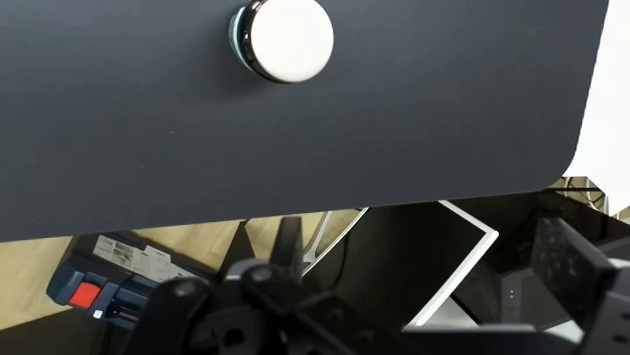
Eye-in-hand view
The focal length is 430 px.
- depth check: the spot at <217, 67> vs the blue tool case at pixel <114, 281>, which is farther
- Of the spot at <217, 67> and the blue tool case at pixel <114, 281>, the one with the larger depth is the blue tool case at pixel <114, 281>.
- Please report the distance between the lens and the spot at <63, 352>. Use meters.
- Relative to the camera, the spot at <63, 352> sits at a depth of 1.055 m.
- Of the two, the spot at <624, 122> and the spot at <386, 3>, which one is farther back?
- Out of the spot at <624, 122> and the spot at <386, 3>, the one further from the camera is the spot at <624, 122>.
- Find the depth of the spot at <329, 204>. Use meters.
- The distance from the camera to the spot at <329, 204> is 0.456 m.
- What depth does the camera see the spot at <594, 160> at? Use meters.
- Looking through the camera, the spot at <594, 160> is about 0.551 m away.
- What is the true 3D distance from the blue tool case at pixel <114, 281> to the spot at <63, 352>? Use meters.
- The distance of the blue tool case at pixel <114, 281> from the spot at <63, 352> is about 0.289 m.
